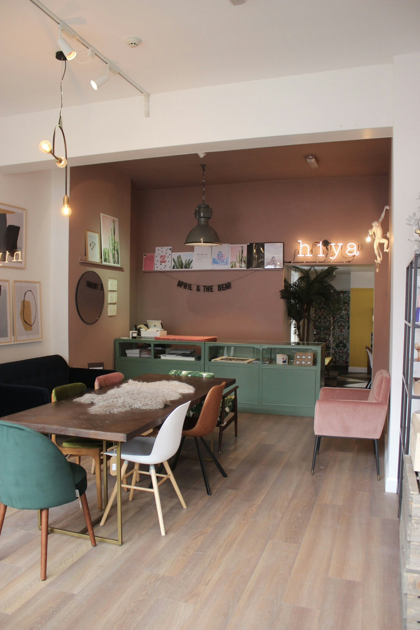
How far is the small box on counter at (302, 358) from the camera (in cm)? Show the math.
Edge pixels: (294, 359), (313, 359)
Actual size ≈ 26.5 cm
Size in pixels = 313 − 294 = 19 px
Focal length ≈ 480 px
Depth = focal length × actual size ÷ size in pixels = 480 × 26.5 ÷ 19 = 669.5 cm
